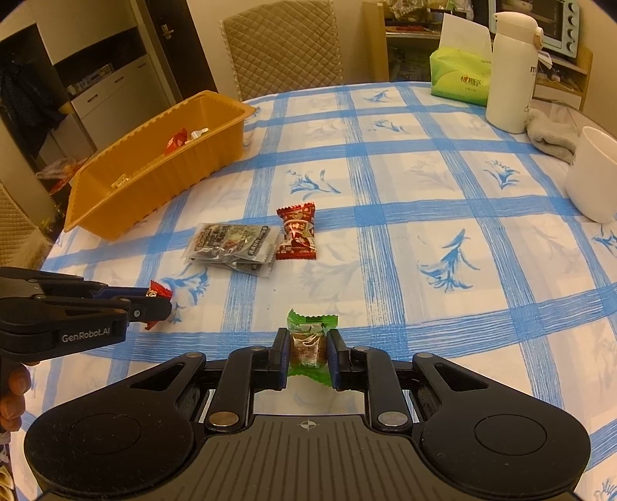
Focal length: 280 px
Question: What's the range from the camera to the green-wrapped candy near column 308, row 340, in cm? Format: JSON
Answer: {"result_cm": 13.7}

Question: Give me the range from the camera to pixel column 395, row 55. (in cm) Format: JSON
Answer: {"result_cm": 95.6}

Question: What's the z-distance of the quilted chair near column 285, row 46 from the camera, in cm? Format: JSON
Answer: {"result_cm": 84.9}

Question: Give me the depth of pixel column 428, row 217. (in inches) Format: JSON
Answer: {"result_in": 9.6}

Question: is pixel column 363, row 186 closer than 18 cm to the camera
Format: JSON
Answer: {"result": false}

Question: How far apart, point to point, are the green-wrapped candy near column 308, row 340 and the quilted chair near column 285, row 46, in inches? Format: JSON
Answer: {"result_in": 44.1}

